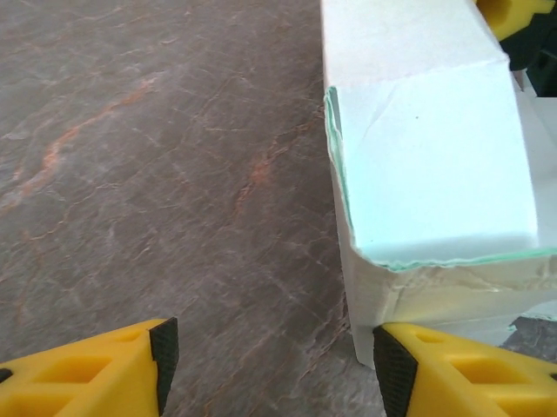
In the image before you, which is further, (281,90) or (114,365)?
(281,90)

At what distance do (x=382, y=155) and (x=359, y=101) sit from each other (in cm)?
1.4

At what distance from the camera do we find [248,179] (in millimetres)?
186

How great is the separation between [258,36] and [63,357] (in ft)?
0.855

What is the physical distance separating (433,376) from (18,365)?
0.260 feet

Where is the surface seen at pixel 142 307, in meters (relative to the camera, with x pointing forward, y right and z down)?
(0.143, -0.056, 0.041)

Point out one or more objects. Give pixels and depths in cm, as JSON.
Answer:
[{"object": "paper box", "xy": [426, 165], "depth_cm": 6.9}]

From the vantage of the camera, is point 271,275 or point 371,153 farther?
point 271,275

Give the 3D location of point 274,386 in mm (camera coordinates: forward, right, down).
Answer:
(130, 0, 68)

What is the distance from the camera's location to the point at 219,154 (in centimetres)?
19.5

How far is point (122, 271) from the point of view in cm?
15.1

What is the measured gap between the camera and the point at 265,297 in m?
0.150

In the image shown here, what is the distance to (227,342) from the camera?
13.8 centimetres

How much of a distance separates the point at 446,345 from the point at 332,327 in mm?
75

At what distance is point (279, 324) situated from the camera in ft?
0.471

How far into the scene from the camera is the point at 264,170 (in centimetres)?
19.0

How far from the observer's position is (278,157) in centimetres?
19.6

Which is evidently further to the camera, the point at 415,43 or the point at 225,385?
the point at 225,385
